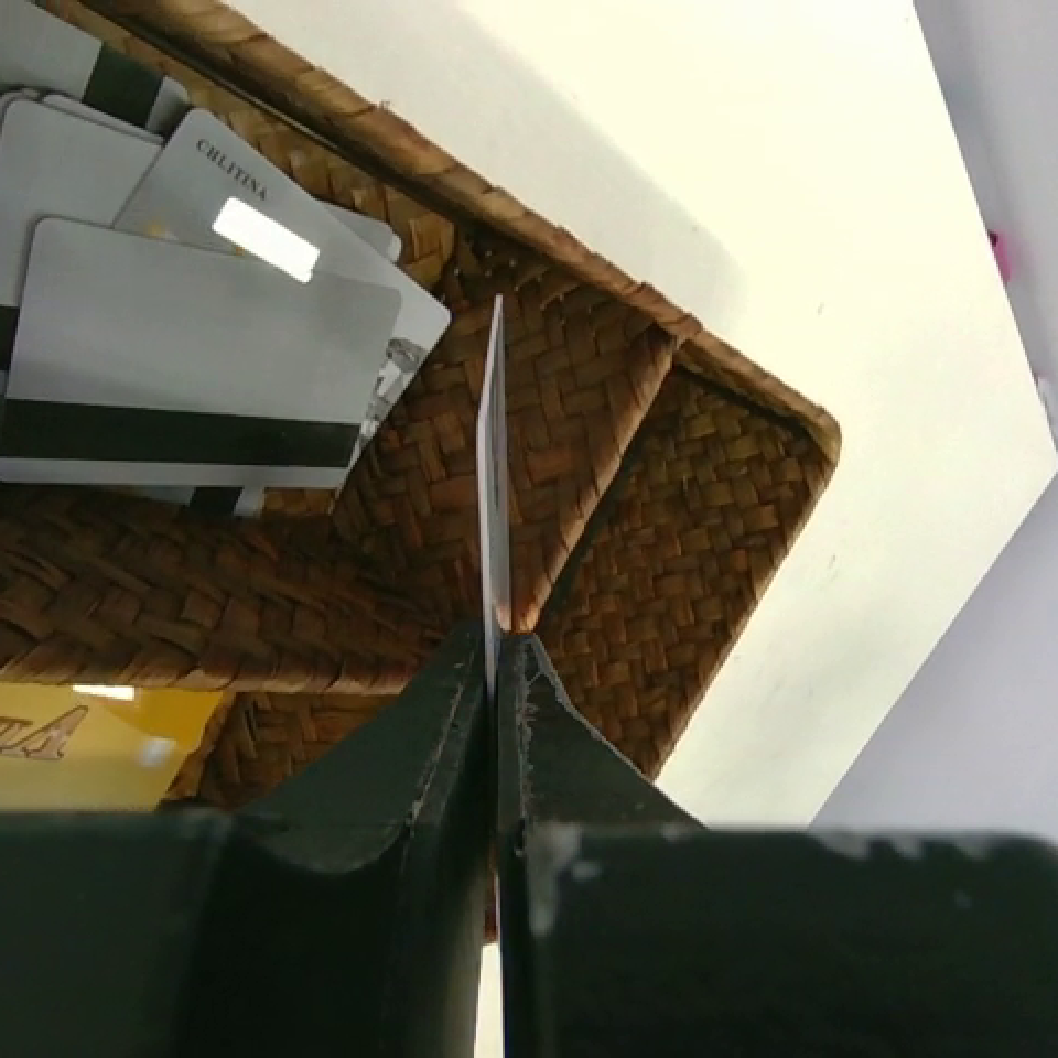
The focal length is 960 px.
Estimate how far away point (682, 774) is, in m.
0.537
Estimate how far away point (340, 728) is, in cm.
25.4
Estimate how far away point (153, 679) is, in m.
0.157
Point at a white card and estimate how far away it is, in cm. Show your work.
Location: (188, 364)
Edge pixels: (16, 346), (363, 411)
Apparent size = sqrt((363 - 16)^2 + (411 - 346)^2) = 353 px
Real size ≈ 8.2 cm
Distance from the camera = focal length * real size / apparent size = 960 * 8.2 / 353 = 22.3 cm
